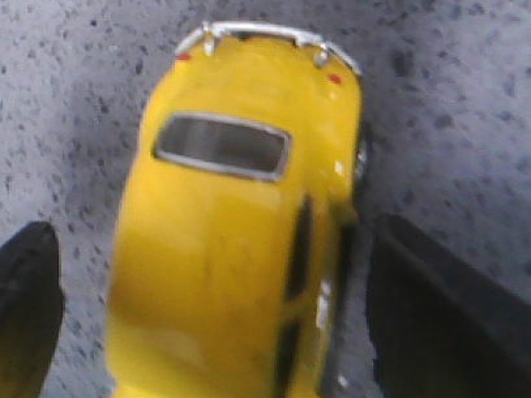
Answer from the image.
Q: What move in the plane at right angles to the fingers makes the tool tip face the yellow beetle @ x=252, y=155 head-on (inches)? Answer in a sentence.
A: The gripper is lined up with the yellow beetle once it moves 0.3 inches right and 1.0 inches up.
